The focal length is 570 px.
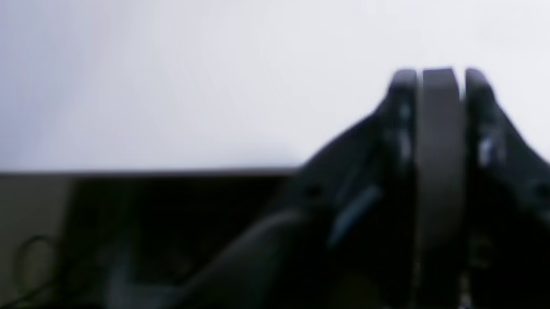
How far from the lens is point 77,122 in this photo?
8.69 inches

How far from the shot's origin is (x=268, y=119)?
7.50 inches

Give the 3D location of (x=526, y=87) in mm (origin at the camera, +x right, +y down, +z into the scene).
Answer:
(75, -20, 158)

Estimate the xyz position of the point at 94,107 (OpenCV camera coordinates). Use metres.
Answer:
(-0.059, -0.017, 0.219)

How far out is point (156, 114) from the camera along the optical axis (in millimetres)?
208

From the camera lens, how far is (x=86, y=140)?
21.7 centimetres

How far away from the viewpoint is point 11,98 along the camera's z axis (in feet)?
0.771

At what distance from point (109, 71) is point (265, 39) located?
5.8 cm

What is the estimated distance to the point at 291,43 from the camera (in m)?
0.194

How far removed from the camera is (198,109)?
20.2cm

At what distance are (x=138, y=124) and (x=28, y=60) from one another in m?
0.056

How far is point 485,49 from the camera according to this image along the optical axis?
0.545ft

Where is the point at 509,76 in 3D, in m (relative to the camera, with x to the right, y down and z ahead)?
(0.070, -0.023, 0.161)

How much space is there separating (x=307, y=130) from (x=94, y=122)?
7.7cm

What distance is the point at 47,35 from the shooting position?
0.236 metres
